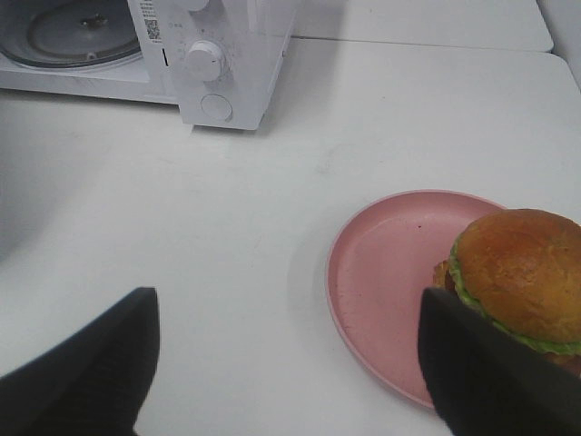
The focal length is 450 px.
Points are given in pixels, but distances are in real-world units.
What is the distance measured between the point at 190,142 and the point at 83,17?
0.267m

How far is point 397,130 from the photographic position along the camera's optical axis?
0.553 metres

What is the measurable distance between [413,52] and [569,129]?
0.236m

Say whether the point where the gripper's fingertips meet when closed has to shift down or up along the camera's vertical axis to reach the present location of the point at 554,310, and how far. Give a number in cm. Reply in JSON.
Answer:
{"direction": "down", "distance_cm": 4.0}

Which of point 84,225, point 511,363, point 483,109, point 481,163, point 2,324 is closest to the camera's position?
point 511,363

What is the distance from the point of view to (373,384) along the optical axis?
1.144ft

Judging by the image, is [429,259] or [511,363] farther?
[429,259]

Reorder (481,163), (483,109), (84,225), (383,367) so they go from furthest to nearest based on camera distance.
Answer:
(483,109), (481,163), (84,225), (383,367)

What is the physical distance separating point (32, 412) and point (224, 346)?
323 millimetres

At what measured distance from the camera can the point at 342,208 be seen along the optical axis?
0.469m

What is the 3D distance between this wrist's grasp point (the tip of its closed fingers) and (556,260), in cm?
25.4

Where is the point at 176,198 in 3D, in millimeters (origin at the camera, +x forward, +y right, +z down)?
(484, -122, -2)

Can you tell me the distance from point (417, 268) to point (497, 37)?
0.462 meters

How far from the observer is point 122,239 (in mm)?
448

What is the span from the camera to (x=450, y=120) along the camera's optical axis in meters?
0.564

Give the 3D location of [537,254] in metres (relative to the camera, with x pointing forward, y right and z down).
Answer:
(0.309, 0.167, 0.037)

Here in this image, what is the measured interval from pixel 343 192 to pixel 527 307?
222 millimetres

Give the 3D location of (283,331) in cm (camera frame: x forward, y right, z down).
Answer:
(37.9, -0.6, 11.0)

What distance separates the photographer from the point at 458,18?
731 millimetres

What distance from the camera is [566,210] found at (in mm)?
464

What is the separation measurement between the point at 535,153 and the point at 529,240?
249 millimetres

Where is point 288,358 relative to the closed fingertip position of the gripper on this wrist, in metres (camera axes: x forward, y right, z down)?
(0.244, -0.002, 0.095)

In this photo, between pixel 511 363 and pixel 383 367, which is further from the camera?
pixel 383 367

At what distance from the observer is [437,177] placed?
0.498 meters

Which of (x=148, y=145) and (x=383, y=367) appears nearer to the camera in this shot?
(x=383, y=367)

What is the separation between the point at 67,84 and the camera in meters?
0.568

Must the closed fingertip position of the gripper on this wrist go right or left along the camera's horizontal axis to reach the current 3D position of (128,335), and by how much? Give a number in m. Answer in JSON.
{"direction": "left", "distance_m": 0.034}
